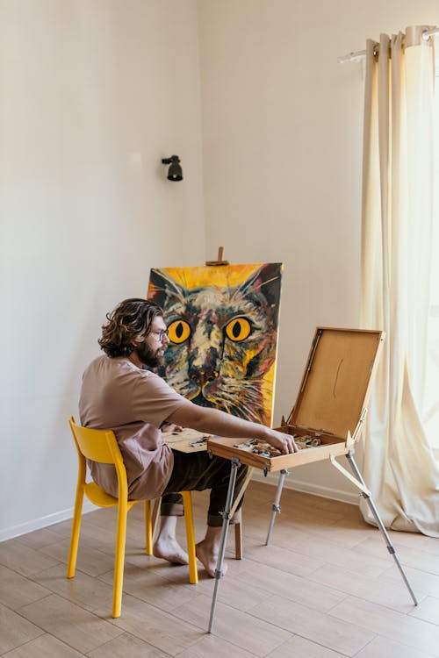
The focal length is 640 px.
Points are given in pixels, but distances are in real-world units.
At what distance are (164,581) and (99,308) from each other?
144 centimetres

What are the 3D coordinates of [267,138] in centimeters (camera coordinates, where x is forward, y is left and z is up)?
(352, -26, 105)

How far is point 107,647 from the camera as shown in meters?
2.03

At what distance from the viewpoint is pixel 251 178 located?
142 inches

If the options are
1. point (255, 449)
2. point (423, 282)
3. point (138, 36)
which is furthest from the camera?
point (138, 36)

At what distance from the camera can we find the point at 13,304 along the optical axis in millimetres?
2957

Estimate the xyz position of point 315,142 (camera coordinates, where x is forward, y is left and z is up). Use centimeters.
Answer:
(331, -50, 97)

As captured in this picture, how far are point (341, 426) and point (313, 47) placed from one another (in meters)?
2.01

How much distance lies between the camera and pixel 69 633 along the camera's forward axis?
2115 millimetres

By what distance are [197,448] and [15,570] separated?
3.12 feet

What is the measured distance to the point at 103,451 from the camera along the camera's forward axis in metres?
2.22

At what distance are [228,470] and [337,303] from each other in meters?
1.21

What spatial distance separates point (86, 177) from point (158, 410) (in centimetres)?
159

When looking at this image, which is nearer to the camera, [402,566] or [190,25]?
[402,566]

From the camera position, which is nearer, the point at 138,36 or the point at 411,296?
the point at 411,296

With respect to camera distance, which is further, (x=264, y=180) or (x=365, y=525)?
(x=264, y=180)

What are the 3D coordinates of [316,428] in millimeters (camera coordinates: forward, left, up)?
(2480, -376, -387)

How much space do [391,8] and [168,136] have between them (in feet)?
4.42

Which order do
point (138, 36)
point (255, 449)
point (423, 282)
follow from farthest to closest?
point (138, 36)
point (423, 282)
point (255, 449)

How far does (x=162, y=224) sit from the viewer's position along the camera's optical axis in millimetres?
3658

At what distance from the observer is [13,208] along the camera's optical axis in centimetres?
294

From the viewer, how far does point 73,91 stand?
315 cm

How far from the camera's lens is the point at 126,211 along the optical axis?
3.45 m
